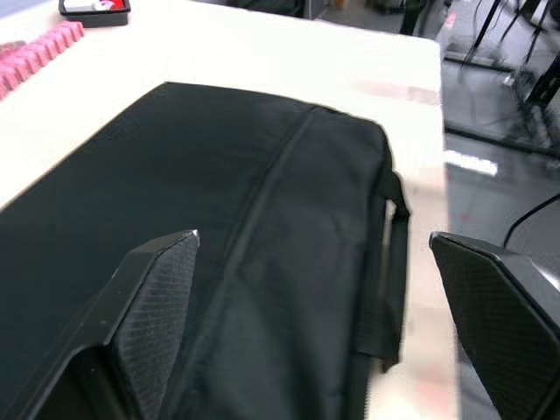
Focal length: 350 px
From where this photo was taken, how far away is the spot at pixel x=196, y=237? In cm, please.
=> Depth: 10.1 centimeters.
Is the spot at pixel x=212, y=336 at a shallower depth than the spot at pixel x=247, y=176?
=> Yes.
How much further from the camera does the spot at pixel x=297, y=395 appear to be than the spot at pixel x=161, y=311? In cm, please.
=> 9.5 centimeters more distance.
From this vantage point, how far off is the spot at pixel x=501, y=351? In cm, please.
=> About 7.0 centimeters.
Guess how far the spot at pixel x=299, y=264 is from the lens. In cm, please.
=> The spot at pixel x=299, y=264 sits about 21.6 centimeters away.
